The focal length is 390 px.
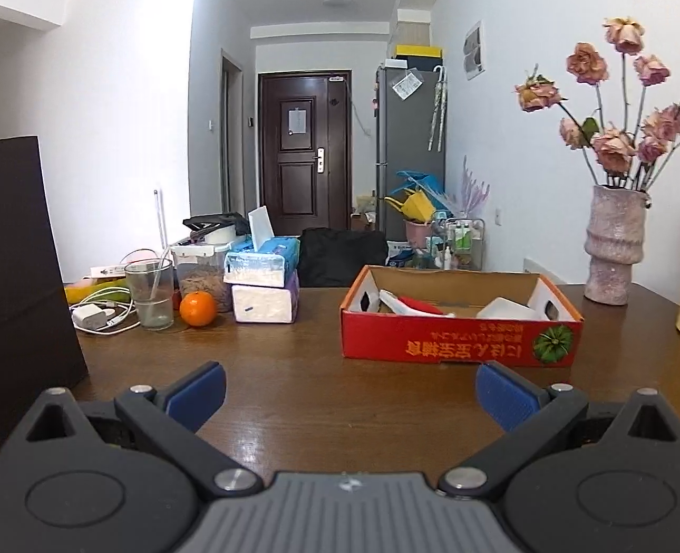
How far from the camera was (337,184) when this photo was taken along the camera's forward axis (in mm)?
4931

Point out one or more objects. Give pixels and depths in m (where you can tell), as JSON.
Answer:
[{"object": "white plastic container", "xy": [505, 309]}, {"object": "glass", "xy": [149, 293]}, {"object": "brown wooden table", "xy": [291, 375], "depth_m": 0.497}, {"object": "red-and-white brush", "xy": [410, 306]}, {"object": "red cardboard box", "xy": [460, 341], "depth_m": 0.495}]

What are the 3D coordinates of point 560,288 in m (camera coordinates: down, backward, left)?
(0.030, -0.803, -0.503)

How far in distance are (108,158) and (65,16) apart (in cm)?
153.6

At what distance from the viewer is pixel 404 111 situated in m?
3.040

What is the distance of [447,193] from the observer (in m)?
3.089

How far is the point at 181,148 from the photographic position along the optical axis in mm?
2661

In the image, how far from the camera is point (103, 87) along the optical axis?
97.70 inches

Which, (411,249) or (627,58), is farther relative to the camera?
(411,249)

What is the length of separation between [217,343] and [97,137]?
294.8 centimetres

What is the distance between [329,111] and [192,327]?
15.042 feet

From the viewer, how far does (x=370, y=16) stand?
12.485 ft

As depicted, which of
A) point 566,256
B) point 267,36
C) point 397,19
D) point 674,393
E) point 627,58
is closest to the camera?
point 674,393

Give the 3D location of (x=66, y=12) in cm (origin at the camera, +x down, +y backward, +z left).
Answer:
(-231.3, -225.5, 247.2)

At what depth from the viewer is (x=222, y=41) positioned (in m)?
3.184

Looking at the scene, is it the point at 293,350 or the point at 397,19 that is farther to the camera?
the point at 397,19

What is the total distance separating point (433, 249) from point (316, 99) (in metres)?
3.053

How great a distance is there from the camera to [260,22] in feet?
13.001
